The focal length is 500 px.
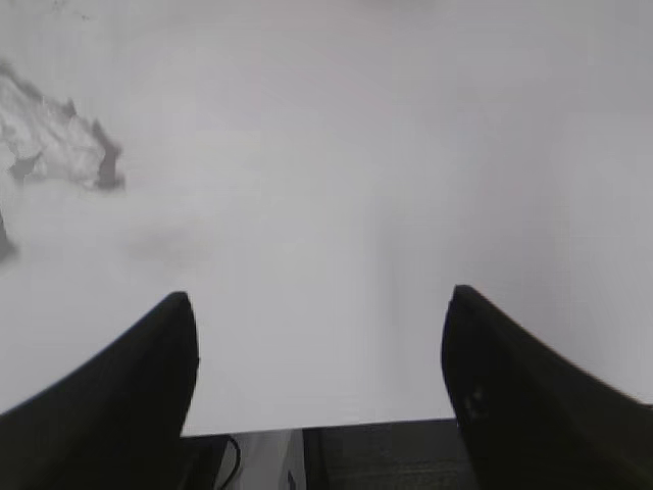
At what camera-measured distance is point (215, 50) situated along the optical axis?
264 millimetres

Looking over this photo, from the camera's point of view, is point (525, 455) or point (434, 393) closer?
point (525, 455)

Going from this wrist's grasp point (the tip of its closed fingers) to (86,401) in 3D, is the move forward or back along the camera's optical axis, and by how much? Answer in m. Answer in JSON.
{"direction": "back", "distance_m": 0.046}

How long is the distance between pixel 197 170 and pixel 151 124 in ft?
0.112

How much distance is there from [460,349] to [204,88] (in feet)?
0.681

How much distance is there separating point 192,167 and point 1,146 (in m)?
0.099

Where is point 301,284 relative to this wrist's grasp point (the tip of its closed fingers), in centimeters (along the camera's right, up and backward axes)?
(-1.4, -0.6, -15.3)

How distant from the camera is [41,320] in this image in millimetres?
273

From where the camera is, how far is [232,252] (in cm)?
27.2

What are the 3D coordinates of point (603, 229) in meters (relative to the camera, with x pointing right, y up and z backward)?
(0.150, -0.001, -0.275)

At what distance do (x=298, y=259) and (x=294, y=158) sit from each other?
5.5 cm

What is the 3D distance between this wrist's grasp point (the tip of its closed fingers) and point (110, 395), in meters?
0.055

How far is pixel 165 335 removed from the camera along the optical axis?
3.87 inches

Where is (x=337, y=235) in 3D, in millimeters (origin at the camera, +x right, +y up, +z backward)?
(5, -5, -272)

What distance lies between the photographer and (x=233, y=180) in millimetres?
269

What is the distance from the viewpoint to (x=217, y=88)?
0.265m

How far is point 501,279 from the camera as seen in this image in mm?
274

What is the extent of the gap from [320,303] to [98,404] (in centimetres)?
20.4

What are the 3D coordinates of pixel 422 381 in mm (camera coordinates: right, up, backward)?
(52, -86, -280)

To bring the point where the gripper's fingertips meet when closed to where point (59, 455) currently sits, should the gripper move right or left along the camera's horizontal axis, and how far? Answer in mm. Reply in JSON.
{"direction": "left", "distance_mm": 32}

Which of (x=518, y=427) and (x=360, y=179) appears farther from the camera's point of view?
(x=360, y=179)

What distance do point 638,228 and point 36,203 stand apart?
1.065 feet

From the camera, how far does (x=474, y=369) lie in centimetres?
10.2

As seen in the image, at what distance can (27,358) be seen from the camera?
0.899 ft
